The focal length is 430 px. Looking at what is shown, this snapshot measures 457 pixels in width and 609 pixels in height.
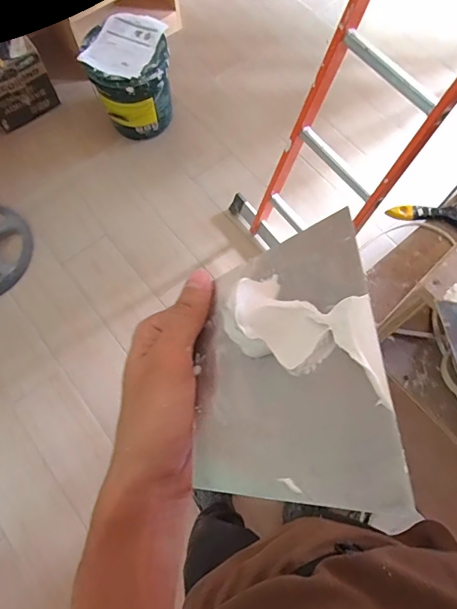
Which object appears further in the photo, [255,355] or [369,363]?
[255,355]

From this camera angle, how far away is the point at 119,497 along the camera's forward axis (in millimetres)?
226

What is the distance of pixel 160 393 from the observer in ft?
0.711

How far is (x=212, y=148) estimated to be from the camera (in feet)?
5.639

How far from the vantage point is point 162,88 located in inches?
59.67

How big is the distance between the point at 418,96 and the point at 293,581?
3.150 feet

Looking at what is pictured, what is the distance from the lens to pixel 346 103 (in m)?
1.765

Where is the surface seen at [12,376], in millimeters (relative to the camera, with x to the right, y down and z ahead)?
(-686, 230, 1362)

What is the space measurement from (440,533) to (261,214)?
3.755ft

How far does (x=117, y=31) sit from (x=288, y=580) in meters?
1.677

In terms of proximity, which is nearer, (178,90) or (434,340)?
(434,340)

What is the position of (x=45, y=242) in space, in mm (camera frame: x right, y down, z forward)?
(-627, -214, 1469)

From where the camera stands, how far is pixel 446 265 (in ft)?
1.472

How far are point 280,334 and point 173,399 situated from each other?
6.4cm

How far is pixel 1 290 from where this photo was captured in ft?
4.822

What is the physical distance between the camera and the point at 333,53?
101.2 cm

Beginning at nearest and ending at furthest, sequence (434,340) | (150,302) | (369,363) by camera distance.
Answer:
(369,363) < (434,340) < (150,302)

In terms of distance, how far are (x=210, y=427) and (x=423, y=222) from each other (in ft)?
2.153

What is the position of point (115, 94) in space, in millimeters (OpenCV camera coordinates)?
(-394, -734, 1499)

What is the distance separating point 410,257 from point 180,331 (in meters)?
0.592

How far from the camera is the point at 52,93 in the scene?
65.51 inches

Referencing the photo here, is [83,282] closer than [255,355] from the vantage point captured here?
No

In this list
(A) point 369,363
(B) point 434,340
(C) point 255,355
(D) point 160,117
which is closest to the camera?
(A) point 369,363
